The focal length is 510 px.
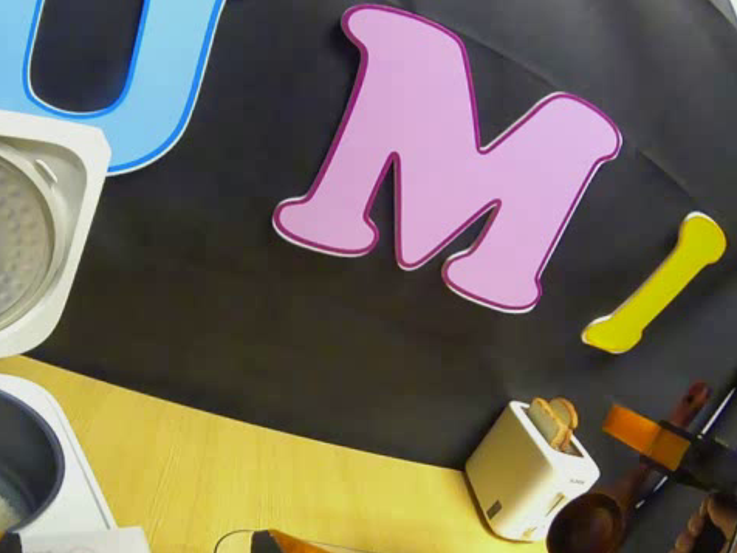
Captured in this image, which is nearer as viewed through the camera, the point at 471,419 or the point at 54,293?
the point at 54,293

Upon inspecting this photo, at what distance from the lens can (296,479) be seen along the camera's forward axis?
24.41 inches

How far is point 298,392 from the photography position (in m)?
0.656

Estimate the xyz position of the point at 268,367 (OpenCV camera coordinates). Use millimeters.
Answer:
(-126, 134, 623)

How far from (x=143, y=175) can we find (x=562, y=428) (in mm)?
673

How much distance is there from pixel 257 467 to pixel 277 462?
0.039 meters

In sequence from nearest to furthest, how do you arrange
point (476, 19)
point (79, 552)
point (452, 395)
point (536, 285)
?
point (79, 552) → point (476, 19) → point (536, 285) → point (452, 395)

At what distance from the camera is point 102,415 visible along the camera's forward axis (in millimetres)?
557

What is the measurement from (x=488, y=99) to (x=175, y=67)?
316 millimetres

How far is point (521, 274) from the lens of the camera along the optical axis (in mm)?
603

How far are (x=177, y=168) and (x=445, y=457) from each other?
655 millimetres

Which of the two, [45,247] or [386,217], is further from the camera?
[386,217]

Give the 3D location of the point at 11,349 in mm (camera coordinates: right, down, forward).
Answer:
(-308, 71, 347)

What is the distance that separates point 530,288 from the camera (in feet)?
2.024

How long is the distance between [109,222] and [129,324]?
0.159 m

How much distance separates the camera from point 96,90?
1.316 feet

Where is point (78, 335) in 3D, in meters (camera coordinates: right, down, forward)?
(-0.370, 0.085, 0.555)

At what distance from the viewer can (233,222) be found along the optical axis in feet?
1.658

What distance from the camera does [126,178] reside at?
0.454m

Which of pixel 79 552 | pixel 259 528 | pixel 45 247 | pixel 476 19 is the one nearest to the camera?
pixel 79 552

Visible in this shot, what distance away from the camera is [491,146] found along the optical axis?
1.690ft

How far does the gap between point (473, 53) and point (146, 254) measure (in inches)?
17.21
